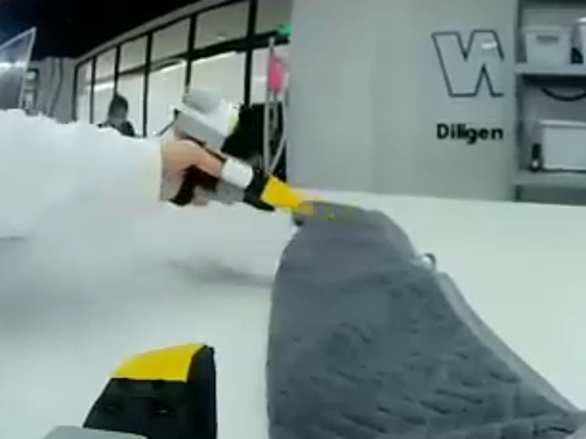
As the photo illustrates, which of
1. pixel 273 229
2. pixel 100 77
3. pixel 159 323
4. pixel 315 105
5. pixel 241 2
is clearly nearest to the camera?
pixel 159 323

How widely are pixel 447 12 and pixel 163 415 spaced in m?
2.856

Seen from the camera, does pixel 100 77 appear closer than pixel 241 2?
No

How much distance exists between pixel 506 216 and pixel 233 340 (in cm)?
61.0

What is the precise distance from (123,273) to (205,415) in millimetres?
444

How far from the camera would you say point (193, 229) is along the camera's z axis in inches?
28.53

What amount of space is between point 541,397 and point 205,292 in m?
0.345

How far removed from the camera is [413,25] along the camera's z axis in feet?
8.129

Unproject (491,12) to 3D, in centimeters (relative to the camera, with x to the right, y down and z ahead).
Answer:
(123.2, -137.0, 215.1)

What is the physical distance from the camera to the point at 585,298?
323 mm

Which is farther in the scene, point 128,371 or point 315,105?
point 315,105

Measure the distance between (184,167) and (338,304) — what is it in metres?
0.225

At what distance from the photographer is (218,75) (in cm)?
429.3

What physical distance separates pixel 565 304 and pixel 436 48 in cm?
253.4

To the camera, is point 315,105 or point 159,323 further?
point 315,105

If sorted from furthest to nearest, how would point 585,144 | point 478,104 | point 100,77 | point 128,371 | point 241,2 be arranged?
point 100,77 > point 241,2 > point 478,104 > point 585,144 > point 128,371

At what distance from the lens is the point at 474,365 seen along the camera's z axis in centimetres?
23.7

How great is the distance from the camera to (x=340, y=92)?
2.756 meters

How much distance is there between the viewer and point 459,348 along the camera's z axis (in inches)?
10.24

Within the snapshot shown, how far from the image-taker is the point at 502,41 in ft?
7.043

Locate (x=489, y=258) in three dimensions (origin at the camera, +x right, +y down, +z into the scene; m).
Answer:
(0.254, 0.056, 0.484)

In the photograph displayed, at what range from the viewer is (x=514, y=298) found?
35.6cm

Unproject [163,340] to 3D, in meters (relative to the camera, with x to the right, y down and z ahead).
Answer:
(-0.119, 0.105, 0.332)
